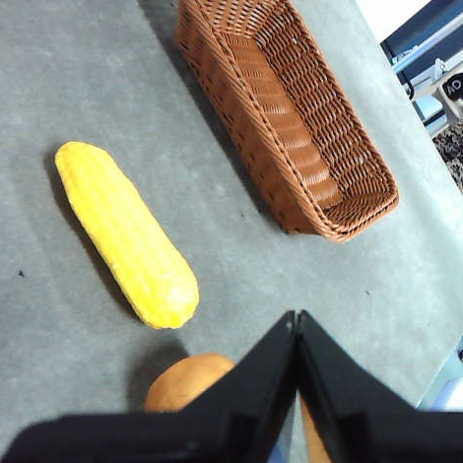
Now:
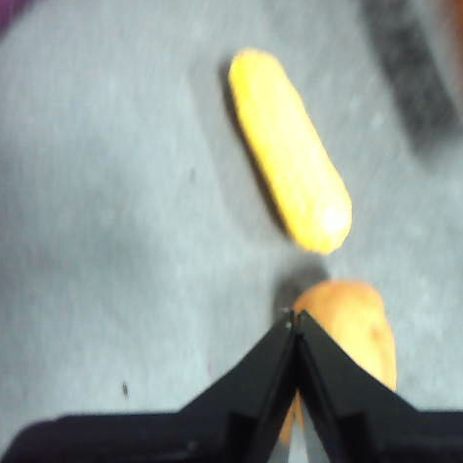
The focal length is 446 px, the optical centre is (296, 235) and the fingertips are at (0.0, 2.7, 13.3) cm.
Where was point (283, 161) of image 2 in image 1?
[121, 247]
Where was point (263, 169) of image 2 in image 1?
[102, 256]
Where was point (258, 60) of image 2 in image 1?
[84, 149]
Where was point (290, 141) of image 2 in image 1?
[125, 226]
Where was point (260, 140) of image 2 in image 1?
[95, 226]
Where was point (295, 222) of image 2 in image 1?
[141, 304]
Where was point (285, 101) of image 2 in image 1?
[117, 187]
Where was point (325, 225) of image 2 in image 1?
[173, 302]
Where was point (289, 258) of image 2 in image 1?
[140, 342]
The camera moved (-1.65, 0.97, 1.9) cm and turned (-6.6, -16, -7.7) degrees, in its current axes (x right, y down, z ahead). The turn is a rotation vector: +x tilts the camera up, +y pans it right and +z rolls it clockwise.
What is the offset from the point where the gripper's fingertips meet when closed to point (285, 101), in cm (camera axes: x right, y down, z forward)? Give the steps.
In image 1: (117, 187)
Lens distortion: small, but the point shifts too little to triangulate reliably
Depth ≈ 27.9 cm
Right of the camera = (x - centre x) · depth / focal length = (285 - 296) · 27.9 / 446 = -0.7 cm
Down from the camera = (y - centre y) · depth / focal length = (101 - 235) · 27.9 / 446 = -8.4 cm
From the fingertips = (right, down, depth) - fingertips = (-0.7, -8.4, 27.9) - (0.0, 2.7, 13.3) = (-0.7, -11.1, 14.6) cm
If I closed now, would that point be between the fingertips? no
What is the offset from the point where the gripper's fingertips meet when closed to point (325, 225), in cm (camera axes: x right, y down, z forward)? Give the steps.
In image 1: (173, 302)
Lens distortion: small
With the camera's turn undone = (173, 302) rotated by (6.6, 16, 7.7) degrees = (297, 240)
Parallax in x = 297 - 325 = -28 px
Pixels from centre = 297 - 296 = 1 px
Depth = (focal length · move right - pixels from centre · move ahead) / parallax = (446 · (-1.65) - 1 · 1.9) / (-28) = (-735.9 - 1.9) / (-28) = -737.8 / (-28) = 26.3 cm
Right of the camera = (x - centre x) · depth / focal length = (325 - 296) · 26.3 / 446 = 1.7 cm
Down from the camera = (y - centre y) · depth / focal length = (225 - 235) · 26.3 / 446 = -0.6 cm
From the fingertips = (right, down, depth) - fingertips = (1.7, -0.6, 26.3) - (0.0, 2.7, 13.3) = (1.7, -3.3, 13.0) cm
If I closed now, would that point be between the fingertips? no
